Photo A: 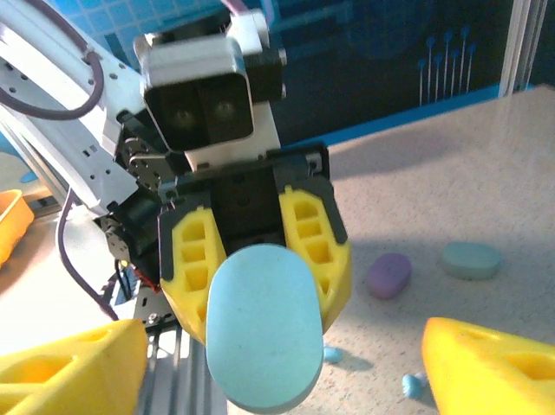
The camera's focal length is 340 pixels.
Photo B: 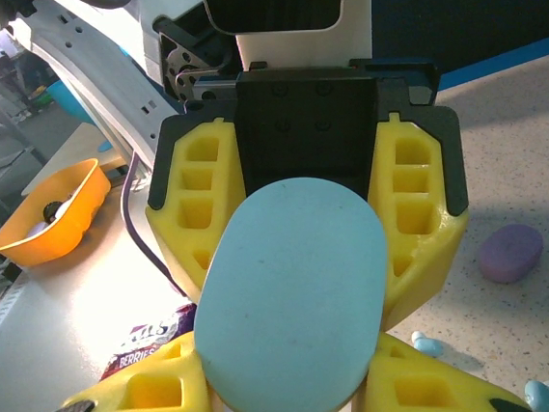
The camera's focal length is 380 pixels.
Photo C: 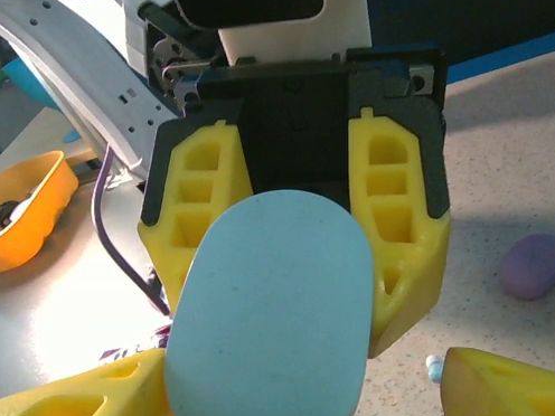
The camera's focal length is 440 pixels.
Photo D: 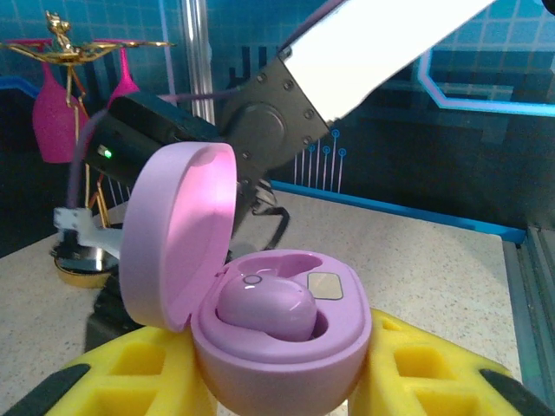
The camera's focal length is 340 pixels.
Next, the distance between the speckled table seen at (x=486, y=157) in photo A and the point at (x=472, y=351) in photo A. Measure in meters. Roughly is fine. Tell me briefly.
Straight line: 0.59 m.

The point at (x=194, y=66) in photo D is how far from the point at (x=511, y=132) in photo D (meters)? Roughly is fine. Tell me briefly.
Somewhere around 0.67 m.

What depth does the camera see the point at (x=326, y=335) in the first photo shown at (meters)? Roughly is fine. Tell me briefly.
Roughly 0.38 m from the viewpoint.

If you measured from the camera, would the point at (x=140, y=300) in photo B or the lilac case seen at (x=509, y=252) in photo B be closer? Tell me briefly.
It's the lilac case seen at (x=509, y=252) in photo B.

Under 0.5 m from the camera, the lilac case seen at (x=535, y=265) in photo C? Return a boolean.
True

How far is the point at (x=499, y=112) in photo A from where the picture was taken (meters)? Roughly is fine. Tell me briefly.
Its depth is about 0.66 m.

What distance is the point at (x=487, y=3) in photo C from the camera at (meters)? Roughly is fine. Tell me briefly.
Somewhere near 0.63 m.

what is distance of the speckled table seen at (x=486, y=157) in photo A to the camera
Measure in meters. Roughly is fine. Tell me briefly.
0.56 m.

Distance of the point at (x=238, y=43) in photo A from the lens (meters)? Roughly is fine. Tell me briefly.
0.14 m or so.

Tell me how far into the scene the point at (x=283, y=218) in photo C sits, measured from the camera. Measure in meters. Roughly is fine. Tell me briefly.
Maybe 0.10 m.

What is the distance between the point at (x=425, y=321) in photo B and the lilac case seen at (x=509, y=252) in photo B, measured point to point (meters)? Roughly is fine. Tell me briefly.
It comes to 0.10 m.

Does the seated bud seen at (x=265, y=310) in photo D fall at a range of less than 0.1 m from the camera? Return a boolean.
True

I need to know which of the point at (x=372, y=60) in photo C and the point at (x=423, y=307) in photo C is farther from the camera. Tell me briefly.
I'd go with the point at (x=372, y=60) in photo C.

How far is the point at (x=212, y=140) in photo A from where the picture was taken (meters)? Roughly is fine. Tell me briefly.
Around 0.16 m.

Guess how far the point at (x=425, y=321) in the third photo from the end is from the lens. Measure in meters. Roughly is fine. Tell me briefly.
0.34 m, roughly.

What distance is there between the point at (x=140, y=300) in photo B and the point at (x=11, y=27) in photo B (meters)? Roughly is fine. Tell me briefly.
Close to 0.34 m.

